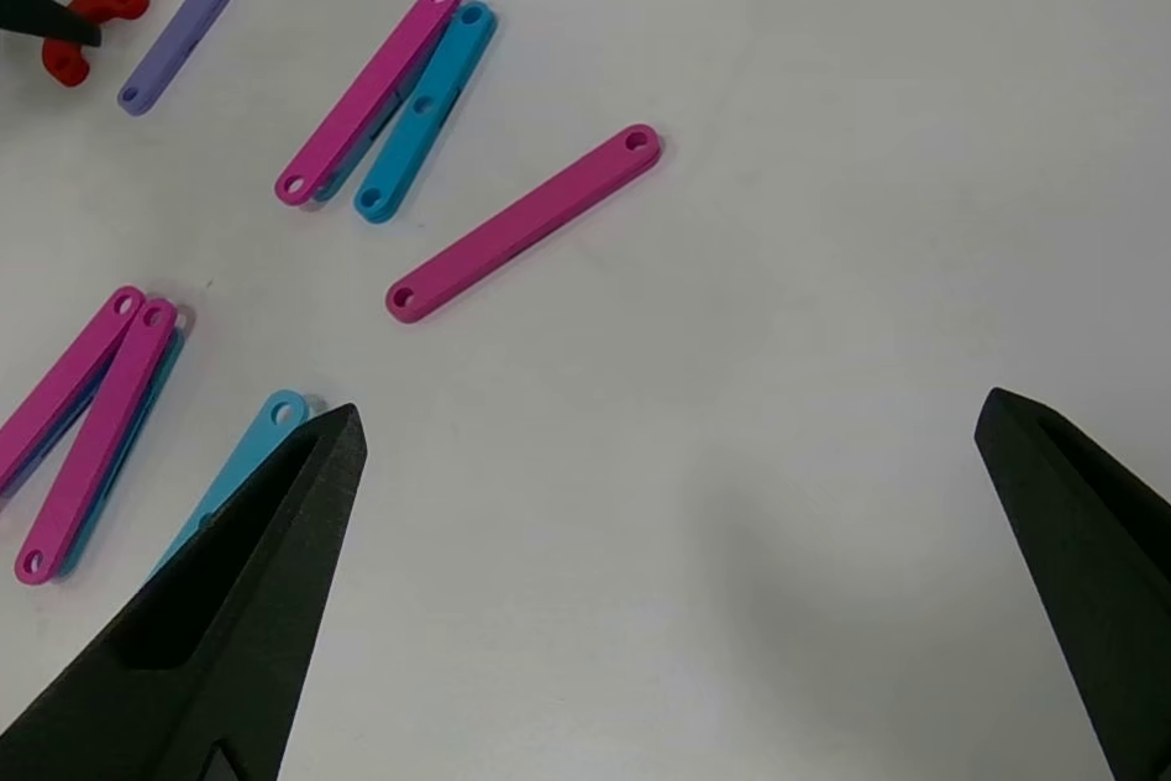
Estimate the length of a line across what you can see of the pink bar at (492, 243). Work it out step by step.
True span ≈ 12.8 cm
Edges: (391, 311), (657, 135)
Apparent span = sqrt((657 - 391)^2 + (311 - 135)^2) = 319 px
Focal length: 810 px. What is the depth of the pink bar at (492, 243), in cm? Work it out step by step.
Depth = focal length * true span / apparent span = 810 * 12.8 / 319 = 32.5 cm
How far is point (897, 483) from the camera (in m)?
0.258
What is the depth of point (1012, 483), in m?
0.111
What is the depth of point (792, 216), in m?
0.300
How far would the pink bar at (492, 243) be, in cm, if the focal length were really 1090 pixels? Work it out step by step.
Depth = focal length * true span / apparent span = 1090 * 12.8 / 319 = 43.7 cm
